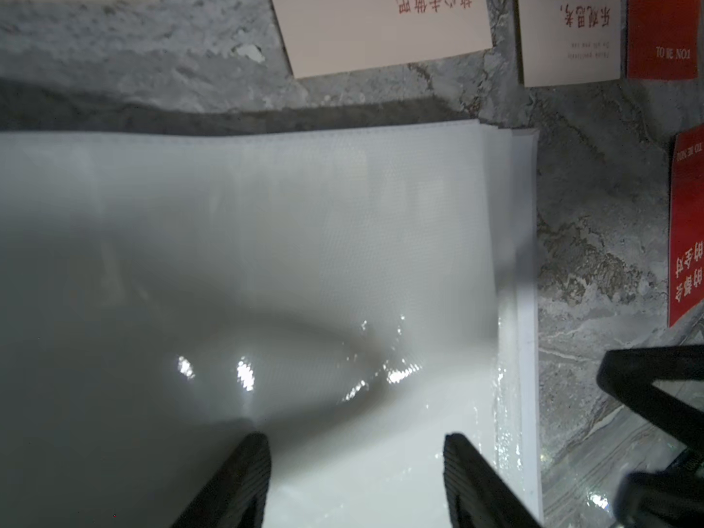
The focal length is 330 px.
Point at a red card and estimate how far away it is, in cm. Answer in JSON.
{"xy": [697, 171], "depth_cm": 25.9}
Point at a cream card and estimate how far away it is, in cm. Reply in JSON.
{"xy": [341, 31], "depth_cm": 10.9}
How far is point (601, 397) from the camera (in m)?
0.227
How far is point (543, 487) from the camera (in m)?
0.203
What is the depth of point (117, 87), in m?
0.083
